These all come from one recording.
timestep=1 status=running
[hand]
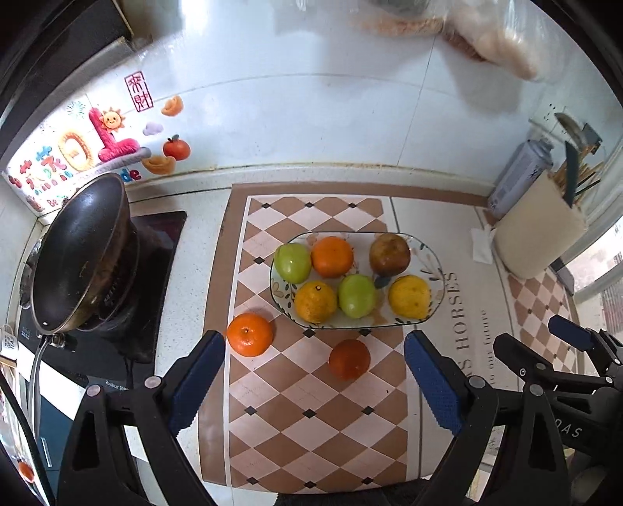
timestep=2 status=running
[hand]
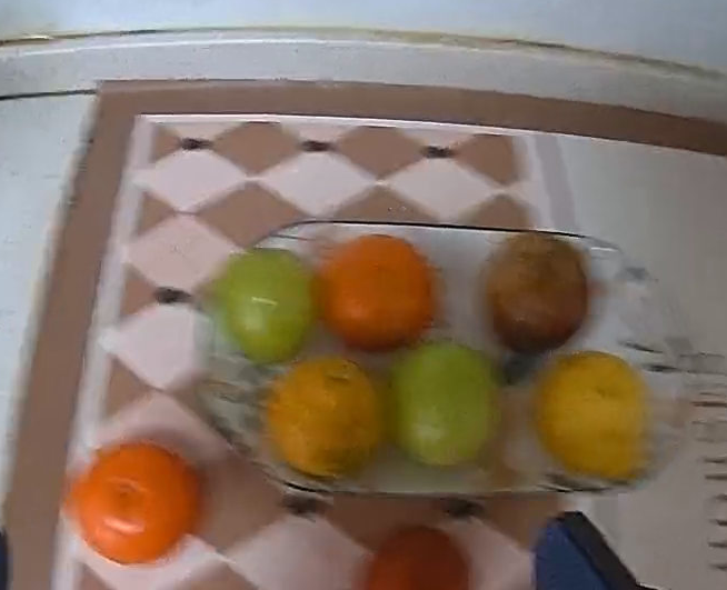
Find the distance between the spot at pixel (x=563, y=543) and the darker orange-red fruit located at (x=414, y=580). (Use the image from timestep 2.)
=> 19.9 centimetres.
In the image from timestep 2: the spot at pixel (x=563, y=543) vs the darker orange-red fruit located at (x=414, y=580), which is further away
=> The darker orange-red fruit located at (x=414, y=580).
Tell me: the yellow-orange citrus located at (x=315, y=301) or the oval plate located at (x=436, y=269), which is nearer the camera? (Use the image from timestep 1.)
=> The yellow-orange citrus.
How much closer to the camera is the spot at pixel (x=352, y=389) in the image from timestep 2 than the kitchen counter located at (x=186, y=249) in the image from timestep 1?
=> 9.8 centimetres.
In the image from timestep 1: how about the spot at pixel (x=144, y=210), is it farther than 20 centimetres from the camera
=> Yes.
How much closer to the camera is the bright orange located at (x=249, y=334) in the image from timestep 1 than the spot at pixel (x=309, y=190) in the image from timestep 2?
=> 14.6 centimetres.
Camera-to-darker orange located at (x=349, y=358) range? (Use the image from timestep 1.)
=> 28.0 centimetres.
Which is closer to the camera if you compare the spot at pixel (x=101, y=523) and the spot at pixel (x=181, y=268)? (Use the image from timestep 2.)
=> The spot at pixel (x=101, y=523).
